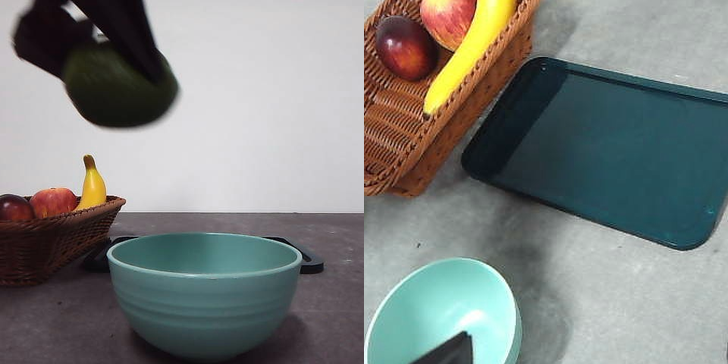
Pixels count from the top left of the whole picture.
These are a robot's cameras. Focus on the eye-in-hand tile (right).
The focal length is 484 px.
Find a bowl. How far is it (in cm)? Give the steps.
Position in the image: (442, 316)
Endpoints: (376, 311), (520, 346)
Span in the image = sqrt((520 - 376)**2 + (346 - 311)**2) = 148 px
True span ~ 11.8 cm
Distance from the camera = focal length * true span / span in the image = 484 * 11.8 / 148 = 38.6 cm
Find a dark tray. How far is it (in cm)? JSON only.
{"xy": [613, 150], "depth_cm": 46.4}
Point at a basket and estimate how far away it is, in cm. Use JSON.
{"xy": [366, 123], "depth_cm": 56.2}
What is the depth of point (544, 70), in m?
0.538
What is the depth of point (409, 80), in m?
0.561
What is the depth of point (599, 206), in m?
0.438
